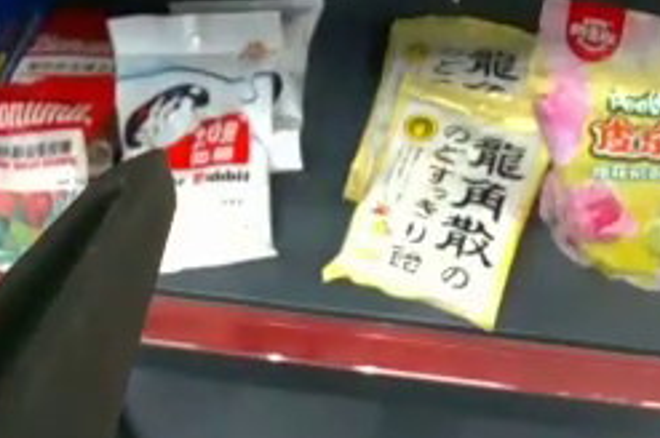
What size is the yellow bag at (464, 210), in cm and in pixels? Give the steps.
Real span ≈ 12.2 cm
Endpoints: (373, 180), (523, 230)
Span in pixels = √((523 − 373)² + (230 − 180)²) = 158 px
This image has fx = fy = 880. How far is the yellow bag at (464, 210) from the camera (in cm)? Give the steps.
Distance = focal length × real span / span in pixels = 880 × 12.2 / 158 = 67.9 cm
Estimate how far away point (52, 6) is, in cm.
82.8
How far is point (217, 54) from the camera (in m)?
0.731
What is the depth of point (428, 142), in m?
0.698
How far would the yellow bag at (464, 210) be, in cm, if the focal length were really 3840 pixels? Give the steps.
Distance = focal length × real span / span in pixels = 3840 × 12.2 / 158 = 296.5 cm
